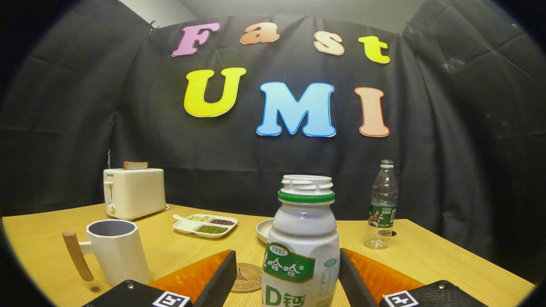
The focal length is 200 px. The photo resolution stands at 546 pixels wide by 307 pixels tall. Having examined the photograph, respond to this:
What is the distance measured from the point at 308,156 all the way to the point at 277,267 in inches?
27.74

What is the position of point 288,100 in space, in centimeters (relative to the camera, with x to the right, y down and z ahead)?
(6.3, -25.8, 82.6)

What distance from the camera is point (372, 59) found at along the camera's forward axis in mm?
835

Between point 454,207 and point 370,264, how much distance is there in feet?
2.938

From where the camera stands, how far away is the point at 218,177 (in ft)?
2.642

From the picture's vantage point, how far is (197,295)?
2.83 inches

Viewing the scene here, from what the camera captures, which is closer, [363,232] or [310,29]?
[363,232]

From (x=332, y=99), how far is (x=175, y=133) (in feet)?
2.342

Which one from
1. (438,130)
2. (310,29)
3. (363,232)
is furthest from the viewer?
(310,29)

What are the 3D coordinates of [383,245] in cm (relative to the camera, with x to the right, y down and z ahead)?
(24.3, 22.8, 35.4)

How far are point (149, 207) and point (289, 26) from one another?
1145 mm

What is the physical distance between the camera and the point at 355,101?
2.650 ft

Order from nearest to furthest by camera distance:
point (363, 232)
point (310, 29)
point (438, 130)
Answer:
point (363, 232)
point (438, 130)
point (310, 29)

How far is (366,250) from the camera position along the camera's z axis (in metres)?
0.360

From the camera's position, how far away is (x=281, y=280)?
0.323ft

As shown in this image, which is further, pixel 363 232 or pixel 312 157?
pixel 312 157

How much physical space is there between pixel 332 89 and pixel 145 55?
3.792ft

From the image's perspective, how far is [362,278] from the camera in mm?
85

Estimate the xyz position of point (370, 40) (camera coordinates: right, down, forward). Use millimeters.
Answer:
(511, -743, 856)

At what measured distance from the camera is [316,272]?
0.096 m

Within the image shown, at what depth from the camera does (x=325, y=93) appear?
0.819 metres

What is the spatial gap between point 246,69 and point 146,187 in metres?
0.705
